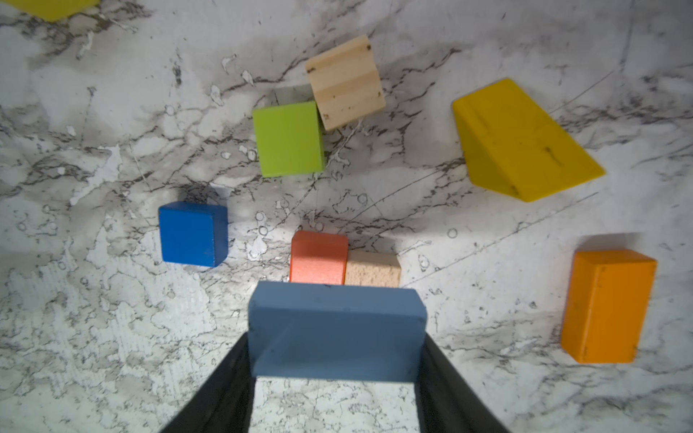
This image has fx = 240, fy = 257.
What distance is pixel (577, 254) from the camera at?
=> 0.133 meters
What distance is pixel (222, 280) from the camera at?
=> 0.150 meters
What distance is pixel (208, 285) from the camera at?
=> 0.151 meters
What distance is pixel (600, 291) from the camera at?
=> 0.124 meters
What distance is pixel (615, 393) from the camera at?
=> 0.154 meters
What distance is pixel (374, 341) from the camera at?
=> 0.080 meters
